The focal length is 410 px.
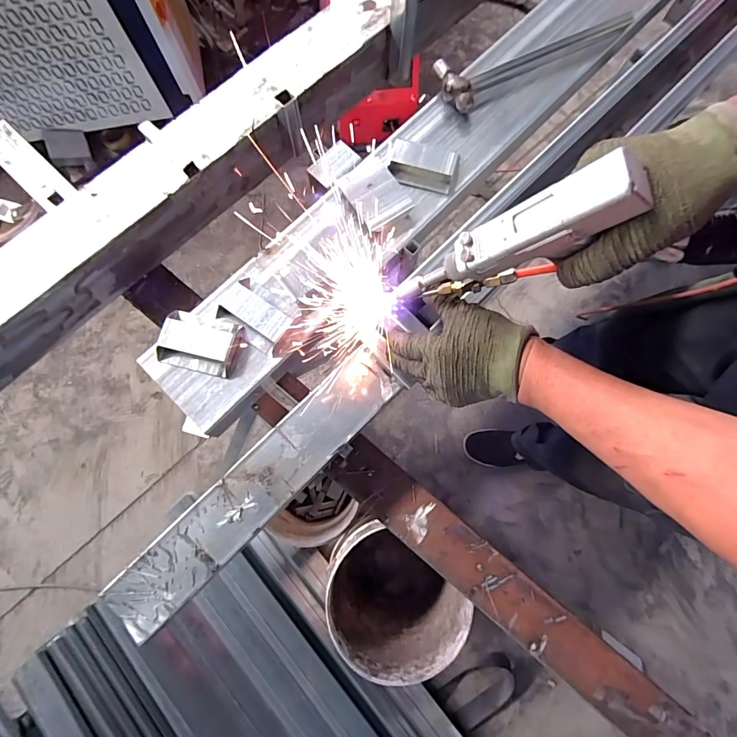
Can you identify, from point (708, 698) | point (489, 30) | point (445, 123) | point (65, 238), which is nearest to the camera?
point (65, 238)

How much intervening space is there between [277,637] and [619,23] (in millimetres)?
1512

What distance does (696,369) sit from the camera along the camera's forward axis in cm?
63.6

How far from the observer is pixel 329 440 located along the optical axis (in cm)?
51.7

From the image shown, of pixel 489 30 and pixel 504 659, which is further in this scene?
pixel 489 30

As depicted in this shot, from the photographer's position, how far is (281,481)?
505 mm

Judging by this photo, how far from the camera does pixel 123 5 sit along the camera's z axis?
1.03m

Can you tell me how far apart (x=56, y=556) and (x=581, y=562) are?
1.51 meters

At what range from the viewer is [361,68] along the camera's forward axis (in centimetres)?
67.1

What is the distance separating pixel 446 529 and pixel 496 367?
30.8cm

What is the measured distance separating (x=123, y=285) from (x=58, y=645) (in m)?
0.94

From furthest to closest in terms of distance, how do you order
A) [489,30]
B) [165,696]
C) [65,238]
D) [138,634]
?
[489,30] > [165,696] > [65,238] > [138,634]

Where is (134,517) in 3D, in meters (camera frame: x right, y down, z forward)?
(-0.677, 0.430, 1.176)

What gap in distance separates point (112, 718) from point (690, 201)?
1.42m

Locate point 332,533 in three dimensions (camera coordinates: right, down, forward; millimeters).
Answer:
(-88, 400, 986)

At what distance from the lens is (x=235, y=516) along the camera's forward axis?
493 mm

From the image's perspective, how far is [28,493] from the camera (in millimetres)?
1183

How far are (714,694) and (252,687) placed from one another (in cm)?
125.0

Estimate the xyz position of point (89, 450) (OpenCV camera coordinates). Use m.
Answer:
(-0.834, 0.245, 1.214)

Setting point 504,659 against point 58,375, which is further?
point 58,375

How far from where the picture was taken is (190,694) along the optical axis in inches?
39.69

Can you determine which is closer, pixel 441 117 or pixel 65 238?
pixel 65 238

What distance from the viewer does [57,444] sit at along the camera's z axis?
1.21 m
